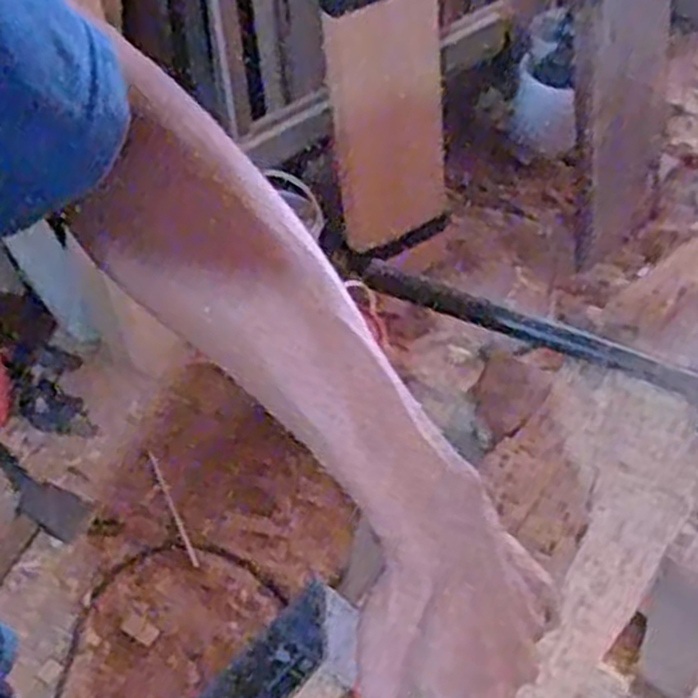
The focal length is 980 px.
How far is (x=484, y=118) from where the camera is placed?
2.405m

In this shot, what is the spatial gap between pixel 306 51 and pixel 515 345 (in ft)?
3.626

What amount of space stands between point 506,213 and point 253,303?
6.217ft

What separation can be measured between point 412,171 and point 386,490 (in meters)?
1.551

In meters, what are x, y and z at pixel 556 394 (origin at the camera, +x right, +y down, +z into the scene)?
(0.162, 0.037, 0.781)

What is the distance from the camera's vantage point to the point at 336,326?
0.417 meters

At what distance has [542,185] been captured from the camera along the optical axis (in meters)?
2.321

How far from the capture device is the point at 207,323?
0.415m

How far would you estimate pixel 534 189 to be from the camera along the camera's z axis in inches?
91.07

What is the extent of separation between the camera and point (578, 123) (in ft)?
7.508

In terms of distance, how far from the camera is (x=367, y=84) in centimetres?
182.2

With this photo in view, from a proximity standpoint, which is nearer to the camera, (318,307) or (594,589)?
(318,307)

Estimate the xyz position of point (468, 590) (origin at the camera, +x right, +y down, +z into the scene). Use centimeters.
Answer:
(5.2, 10.6, 42.9)

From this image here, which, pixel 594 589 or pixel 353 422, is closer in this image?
pixel 353 422

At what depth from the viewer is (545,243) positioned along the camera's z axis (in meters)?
2.133

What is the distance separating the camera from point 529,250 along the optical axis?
210.6cm

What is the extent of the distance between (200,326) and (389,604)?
0.145m

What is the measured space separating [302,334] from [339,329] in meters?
0.016

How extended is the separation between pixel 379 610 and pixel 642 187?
2025mm

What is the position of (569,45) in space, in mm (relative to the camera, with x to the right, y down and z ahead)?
(489, -677, 2247)
